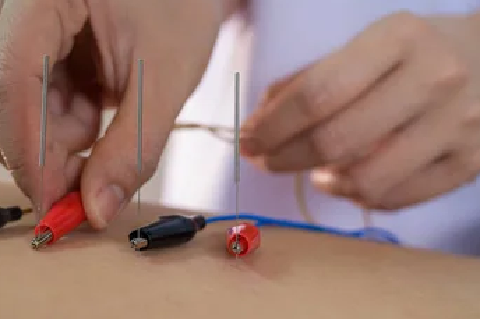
Input: Depth reading at the red alligator clip @ x=59, y=220, in millimeters? Tell me briefly.
Output: 267 mm.
Input: What's the camera depth reading for pixel x=169, y=77, in millimeters? Answer in a sentence.
Output: It's roughly 319 mm from the lens.
Input: Is pixel x=151, y=78 further away from the camera than pixel x=454, y=166? Answer yes or no.
Output: No.
Input: What depth does the camera see pixel x=69, y=128 at, in millimeters? Tell me briefly.
Output: Maybe 332 mm.
